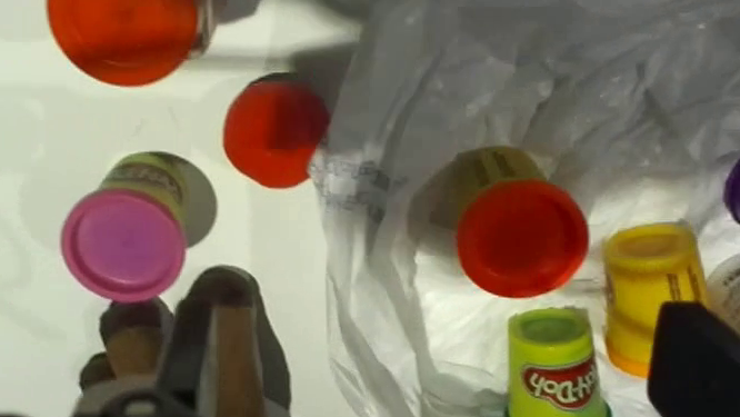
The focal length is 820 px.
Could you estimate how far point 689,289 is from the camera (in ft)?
1.193

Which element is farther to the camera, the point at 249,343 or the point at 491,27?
the point at 249,343

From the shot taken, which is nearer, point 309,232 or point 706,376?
point 706,376

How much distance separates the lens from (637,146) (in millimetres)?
366

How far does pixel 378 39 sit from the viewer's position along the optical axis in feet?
0.955

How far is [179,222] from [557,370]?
183 mm

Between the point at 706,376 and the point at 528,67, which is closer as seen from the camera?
the point at 706,376

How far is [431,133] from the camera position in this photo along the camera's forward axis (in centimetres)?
33.1

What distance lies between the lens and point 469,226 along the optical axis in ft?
1.071

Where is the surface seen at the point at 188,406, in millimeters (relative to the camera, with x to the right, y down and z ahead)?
(-28, 30, 123)

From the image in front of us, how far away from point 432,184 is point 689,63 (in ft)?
0.372

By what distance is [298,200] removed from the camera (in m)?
0.381

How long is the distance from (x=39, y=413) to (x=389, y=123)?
26.8cm

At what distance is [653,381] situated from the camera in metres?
0.168

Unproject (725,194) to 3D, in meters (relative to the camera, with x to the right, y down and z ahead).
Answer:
(0.156, -0.006, 0.380)

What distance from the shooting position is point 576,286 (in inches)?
15.42

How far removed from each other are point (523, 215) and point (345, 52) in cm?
10.1
